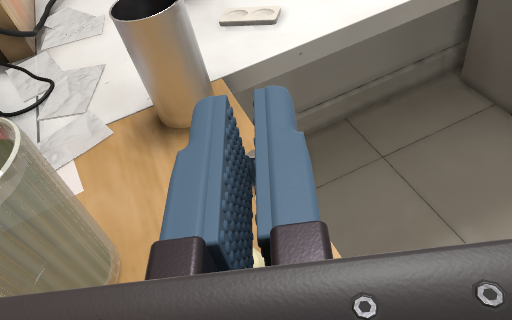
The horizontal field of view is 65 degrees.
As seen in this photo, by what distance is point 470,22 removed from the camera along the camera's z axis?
1.35 m

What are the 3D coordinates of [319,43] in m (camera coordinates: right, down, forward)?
(0.063, -0.116, 0.398)

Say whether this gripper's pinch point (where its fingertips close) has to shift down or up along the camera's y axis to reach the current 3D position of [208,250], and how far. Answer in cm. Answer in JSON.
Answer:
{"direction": "down", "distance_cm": 2.7}

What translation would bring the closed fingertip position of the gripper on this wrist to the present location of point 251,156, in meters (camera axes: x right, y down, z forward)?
(0.000, 0.006, 0.004)

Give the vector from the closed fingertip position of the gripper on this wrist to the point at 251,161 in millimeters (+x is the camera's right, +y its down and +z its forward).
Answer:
(0, 8, 3)

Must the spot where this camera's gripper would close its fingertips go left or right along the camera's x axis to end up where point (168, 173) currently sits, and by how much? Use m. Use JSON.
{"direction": "left", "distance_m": 0.066}

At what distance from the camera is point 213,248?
83 mm

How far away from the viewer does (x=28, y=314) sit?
70 millimetres

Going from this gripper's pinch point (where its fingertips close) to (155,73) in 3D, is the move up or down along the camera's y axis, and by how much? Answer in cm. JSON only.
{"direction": "up", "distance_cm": 5.6}

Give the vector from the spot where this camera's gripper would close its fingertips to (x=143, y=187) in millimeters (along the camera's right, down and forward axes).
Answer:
(-83, 28, 169)

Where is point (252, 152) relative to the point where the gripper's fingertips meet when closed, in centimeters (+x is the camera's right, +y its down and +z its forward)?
(0.0, 0.5, 0.7)

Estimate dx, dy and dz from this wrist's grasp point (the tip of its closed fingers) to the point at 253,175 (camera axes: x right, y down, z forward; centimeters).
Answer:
(0.0, 1.3, 0.6)

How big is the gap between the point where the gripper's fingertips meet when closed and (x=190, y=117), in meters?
0.20

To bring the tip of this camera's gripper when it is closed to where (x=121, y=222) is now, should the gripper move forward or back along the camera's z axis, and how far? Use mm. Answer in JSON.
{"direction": "forward", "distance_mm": 150}

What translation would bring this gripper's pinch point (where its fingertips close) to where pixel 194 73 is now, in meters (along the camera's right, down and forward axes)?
(-0.046, -0.059, 0.176)

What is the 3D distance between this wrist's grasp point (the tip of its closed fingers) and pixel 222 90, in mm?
240

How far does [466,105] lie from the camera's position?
1.32 m
